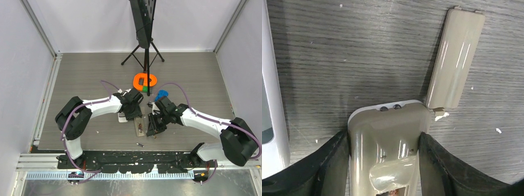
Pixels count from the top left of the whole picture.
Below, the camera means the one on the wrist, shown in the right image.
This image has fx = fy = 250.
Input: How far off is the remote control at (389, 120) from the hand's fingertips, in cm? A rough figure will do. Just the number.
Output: 2
